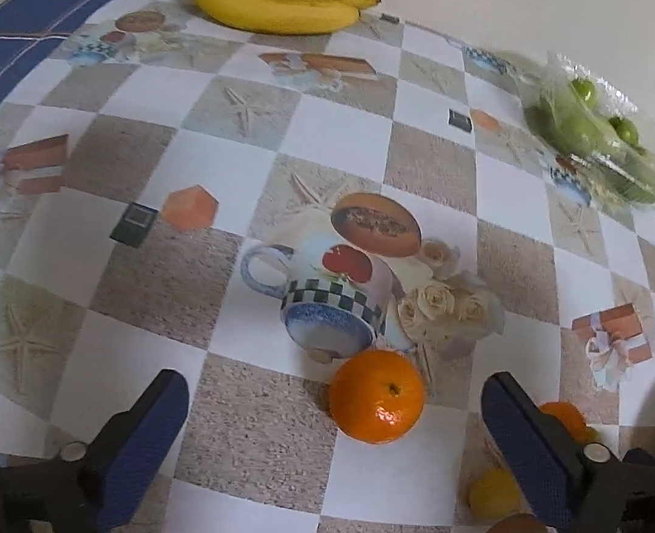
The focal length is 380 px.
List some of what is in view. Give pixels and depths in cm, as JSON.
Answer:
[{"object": "orange mandarin", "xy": [377, 396], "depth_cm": 13.8}]

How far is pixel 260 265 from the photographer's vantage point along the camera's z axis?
0.611 feet

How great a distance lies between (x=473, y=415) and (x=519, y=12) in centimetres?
40.5

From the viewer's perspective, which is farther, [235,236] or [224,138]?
[224,138]

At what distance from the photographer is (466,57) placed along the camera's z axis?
0.33 m

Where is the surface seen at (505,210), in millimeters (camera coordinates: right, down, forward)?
(123, -38, 238)

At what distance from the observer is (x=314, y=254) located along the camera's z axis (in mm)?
195

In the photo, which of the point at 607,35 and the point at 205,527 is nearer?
the point at 205,527

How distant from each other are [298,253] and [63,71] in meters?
0.26

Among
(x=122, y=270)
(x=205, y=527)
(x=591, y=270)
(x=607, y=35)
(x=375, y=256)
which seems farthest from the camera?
(x=607, y=35)

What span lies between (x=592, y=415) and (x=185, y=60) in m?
0.39

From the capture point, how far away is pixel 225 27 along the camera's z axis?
0.28 meters

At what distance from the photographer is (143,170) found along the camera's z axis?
19.7 cm

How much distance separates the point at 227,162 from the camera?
0.21 m

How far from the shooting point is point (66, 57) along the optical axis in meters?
0.23

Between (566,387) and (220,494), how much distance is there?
203 millimetres

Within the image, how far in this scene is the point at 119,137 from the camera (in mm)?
204

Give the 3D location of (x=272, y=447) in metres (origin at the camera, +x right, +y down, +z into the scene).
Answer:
(-0.025, 0.080, 0.151)
